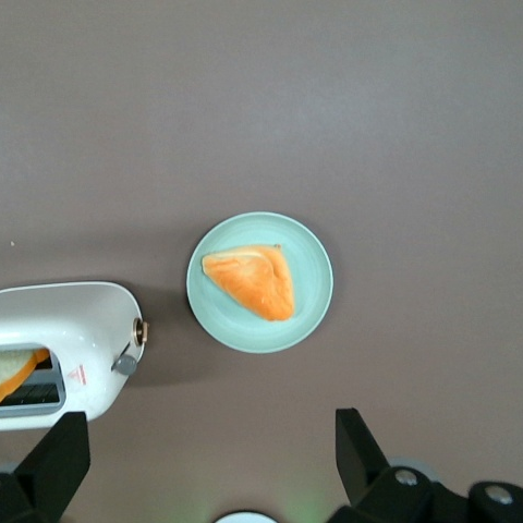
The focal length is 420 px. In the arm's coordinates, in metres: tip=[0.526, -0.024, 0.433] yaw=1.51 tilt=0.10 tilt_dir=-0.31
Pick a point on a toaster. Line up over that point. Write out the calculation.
Toaster: pixel (53, 321)
Where the gripper would land: (244, 230)
Error right in the image ≈ -0.207 m
Error up in the image ≈ -0.076 m
Image right, in the arm's axes = (cos(yaw), sin(yaw)) = (cos(1.51), sin(1.51)) = (0.061, 0.998)
Image up, in the arm's axes = (-sin(yaw), cos(yaw)) = (-0.998, 0.061)
Move = error right × image right + error up × image up = -0.207 × (0.061, 0.998) + (-0.076) × (-0.998, 0.061) = (0.063, -0.211) m
Target = tip + move = (0.526, -0.024) + (0.063, -0.211) = (0.589, -0.235) m
Length of the move = √(0.063² + (-0.211)²) = 0.220 m
Lined up before the move (within 0.02 m)? 0.220 ≥ 0.02, so no
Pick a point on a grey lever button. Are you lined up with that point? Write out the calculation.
Grey lever button: pixel (124, 365)
Where the gripper would land: (244, 230)
Error right in the image ≈ -0.135 m
Error up in the image ≈ -0.131 m
Image right, in the arm's axes = (cos(yaw), sin(yaw)) = (cos(1.51), sin(1.51)) = (0.061, 0.998)
Image up, in the arm's axes = (-sin(yaw), cos(yaw)) = (-0.998, 0.061)
Move = error right × image right + error up × image up = -0.135 × (0.061, 0.998) + (-0.131) × (-0.998, 0.061) = (0.123, -0.143) m
Target = tip + move = (0.526, -0.024) + (0.123, -0.143) = (0.649, -0.167) m
Length of the move = √(0.123² + (-0.143)²) = 0.189 m
Lined up (within 0.02 m)? 0.189 ≥ 0.02, so no
